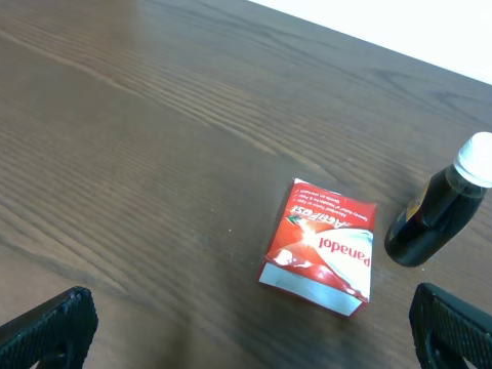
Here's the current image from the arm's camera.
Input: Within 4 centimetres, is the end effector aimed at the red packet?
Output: no
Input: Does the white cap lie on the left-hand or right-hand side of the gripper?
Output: right
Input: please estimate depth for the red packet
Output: 22.0 centimetres
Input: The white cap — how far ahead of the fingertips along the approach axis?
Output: 11.3 centimetres
